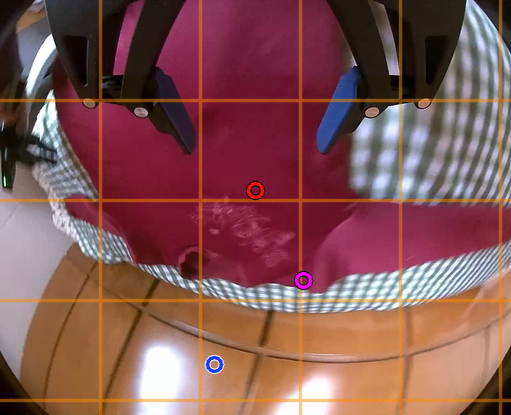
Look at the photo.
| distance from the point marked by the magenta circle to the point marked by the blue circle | 34 cm |
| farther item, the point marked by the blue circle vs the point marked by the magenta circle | The point marked by the blue circle |
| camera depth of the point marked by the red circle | 21 cm |
